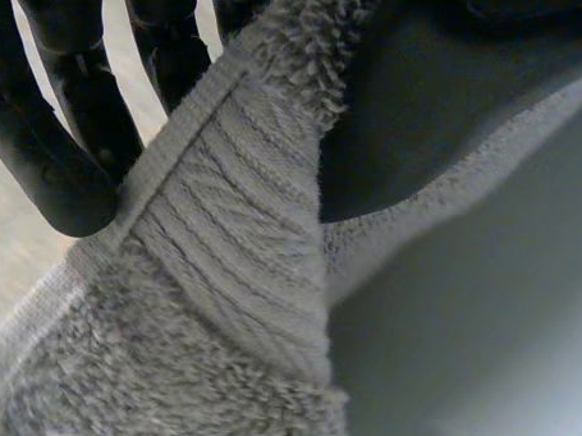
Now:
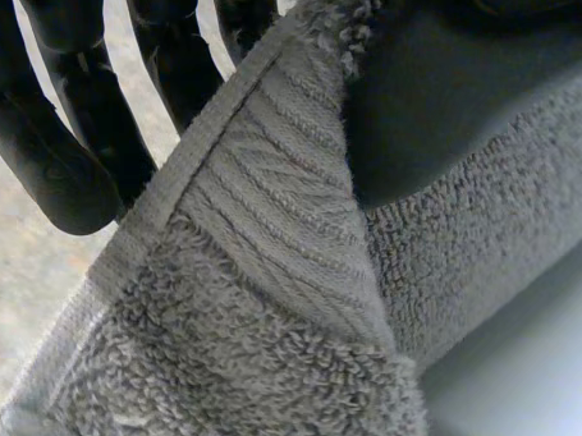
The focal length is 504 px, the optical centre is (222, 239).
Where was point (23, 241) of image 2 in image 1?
[9, 263]
